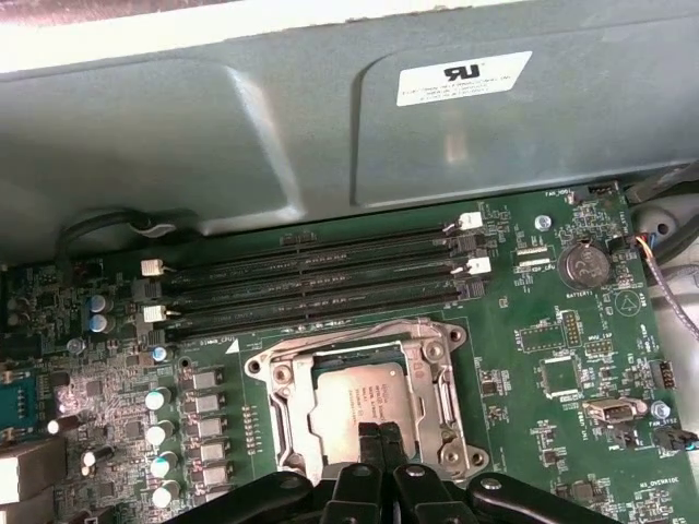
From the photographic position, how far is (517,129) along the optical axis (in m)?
0.139

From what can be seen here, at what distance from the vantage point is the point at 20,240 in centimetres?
17.3

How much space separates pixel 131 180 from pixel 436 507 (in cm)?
13.1

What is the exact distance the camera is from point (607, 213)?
211 millimetres

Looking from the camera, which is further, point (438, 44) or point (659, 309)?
point (659, 309)

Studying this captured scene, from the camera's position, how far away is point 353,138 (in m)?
0.128

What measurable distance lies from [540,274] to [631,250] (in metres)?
0.048

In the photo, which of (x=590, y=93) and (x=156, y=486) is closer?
(x=590, y=93)

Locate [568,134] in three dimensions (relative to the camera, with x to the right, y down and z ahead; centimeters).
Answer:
(7.8, -4.7, 15.1)

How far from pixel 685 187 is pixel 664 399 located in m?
0.111

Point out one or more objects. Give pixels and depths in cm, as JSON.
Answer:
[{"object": "cpu cover", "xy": [282, 384], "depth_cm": 19.2}, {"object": "grey case wall", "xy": [329, 131], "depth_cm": 12.2}, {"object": "green motherboard", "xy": [546, 329], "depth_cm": 20.3}]

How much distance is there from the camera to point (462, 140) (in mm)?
142

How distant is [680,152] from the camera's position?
19.1 cm

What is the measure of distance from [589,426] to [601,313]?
2.06 inches

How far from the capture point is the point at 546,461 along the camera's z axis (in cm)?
19.4

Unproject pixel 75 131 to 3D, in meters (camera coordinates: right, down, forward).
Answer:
(-0.068, -0.034, 0.107)

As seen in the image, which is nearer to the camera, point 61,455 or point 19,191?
point 19,191

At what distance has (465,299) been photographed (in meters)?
0.204
